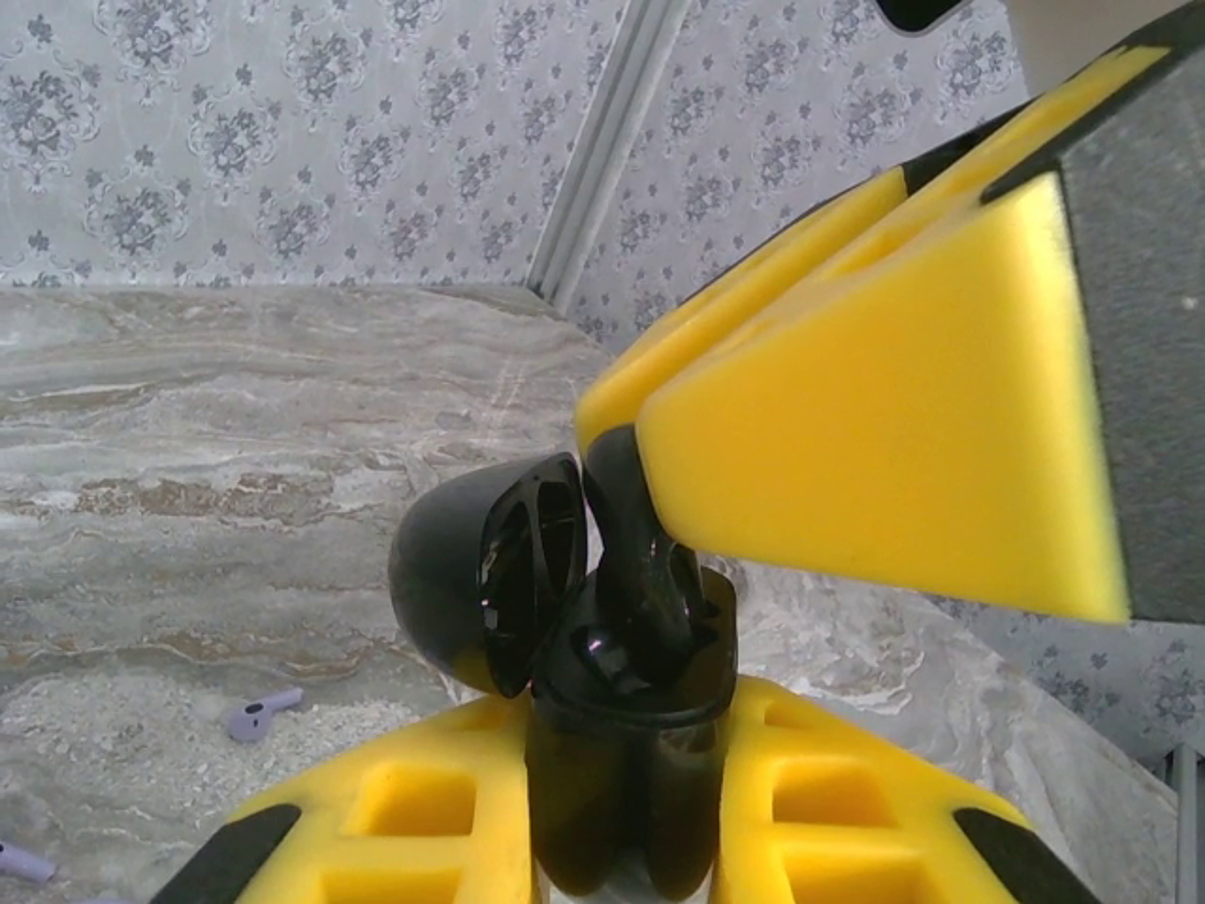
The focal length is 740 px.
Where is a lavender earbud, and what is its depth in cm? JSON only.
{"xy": [249, 724], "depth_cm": 28.1}
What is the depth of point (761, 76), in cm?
68.2
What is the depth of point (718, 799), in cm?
6.6
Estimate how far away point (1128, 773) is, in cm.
50.9
